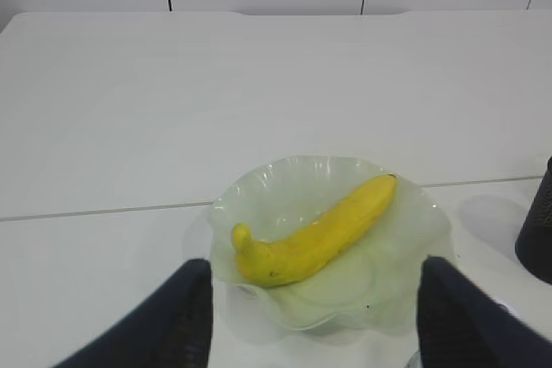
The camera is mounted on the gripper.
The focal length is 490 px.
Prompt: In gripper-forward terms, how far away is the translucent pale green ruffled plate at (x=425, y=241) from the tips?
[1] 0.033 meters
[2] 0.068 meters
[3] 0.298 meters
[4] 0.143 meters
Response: 3

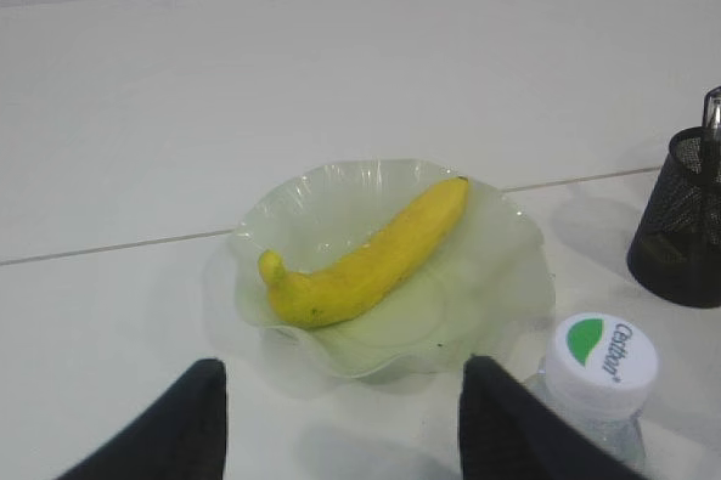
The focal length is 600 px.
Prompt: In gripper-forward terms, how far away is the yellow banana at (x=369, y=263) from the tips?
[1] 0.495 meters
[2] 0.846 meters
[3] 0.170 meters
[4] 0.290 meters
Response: 4

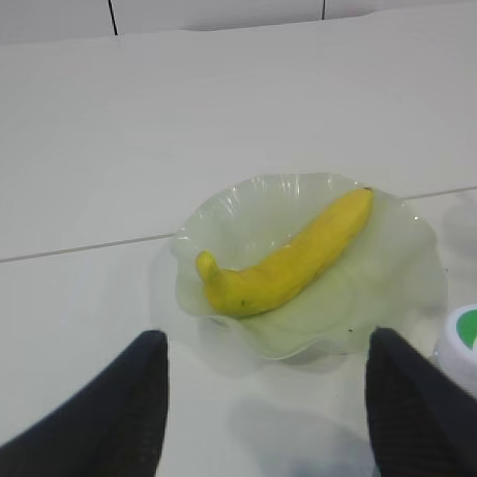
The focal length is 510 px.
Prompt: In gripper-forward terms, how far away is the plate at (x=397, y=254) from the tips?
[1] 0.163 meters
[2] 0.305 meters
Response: 2

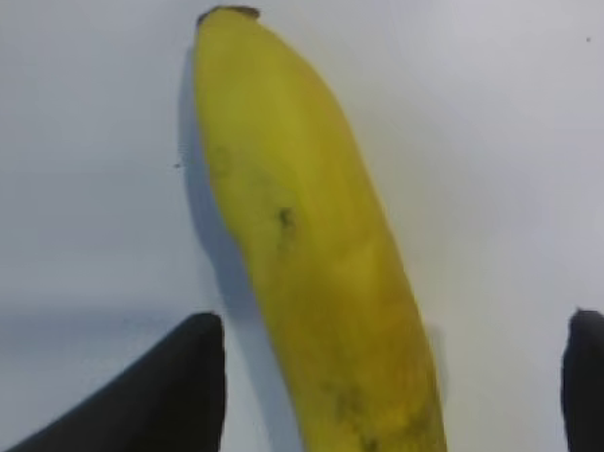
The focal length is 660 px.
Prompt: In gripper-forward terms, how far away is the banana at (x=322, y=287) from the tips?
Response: 0.018 meters.

